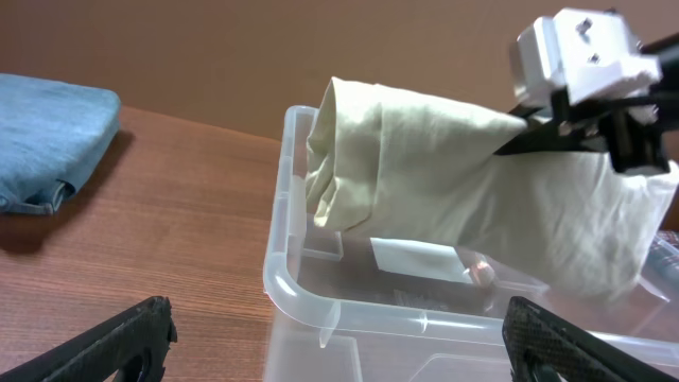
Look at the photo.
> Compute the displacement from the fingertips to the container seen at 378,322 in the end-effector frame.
Right by 1.7 centimeters, then down by 5.0 centimeters, then forward by 4.4 centimeters
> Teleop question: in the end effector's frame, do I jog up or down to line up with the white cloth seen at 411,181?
Down
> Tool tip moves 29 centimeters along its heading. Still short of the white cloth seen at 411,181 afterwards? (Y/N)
N
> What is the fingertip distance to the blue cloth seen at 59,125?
Around 42.0 centimeters
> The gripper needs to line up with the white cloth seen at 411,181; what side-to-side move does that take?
Right by 5.4 centimeters
